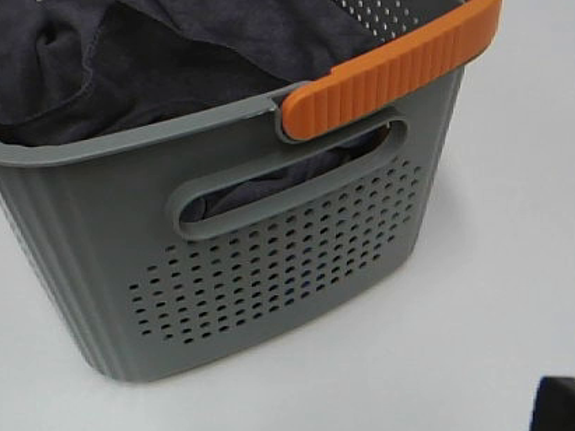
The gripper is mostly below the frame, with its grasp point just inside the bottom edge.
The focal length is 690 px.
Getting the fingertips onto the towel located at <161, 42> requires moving 5.4 cm to the left, 3.9 cm up and 34.6 cm forward.
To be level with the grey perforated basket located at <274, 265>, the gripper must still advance 23.1 cm.
